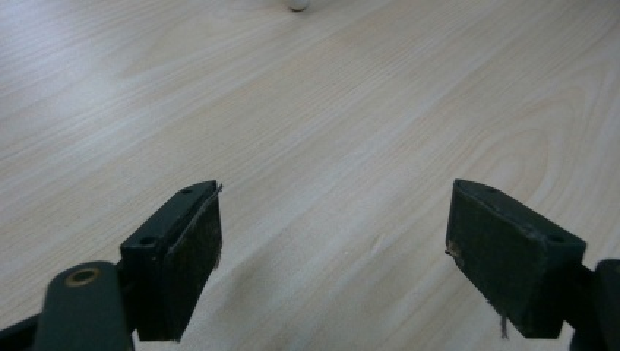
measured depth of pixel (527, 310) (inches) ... 2.6
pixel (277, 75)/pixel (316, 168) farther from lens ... pixel (277, 75)
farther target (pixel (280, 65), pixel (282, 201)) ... pixel (280, 65)
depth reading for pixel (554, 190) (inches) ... 5.6
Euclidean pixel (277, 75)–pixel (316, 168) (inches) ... 2.7
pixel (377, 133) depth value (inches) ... 6.2
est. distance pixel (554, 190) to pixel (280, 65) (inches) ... 6.1
